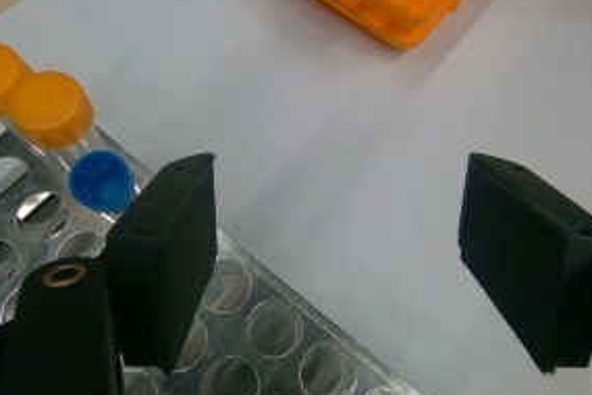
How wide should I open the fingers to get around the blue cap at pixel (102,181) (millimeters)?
17 mm
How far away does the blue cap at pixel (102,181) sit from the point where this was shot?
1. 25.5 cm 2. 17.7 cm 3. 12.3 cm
3
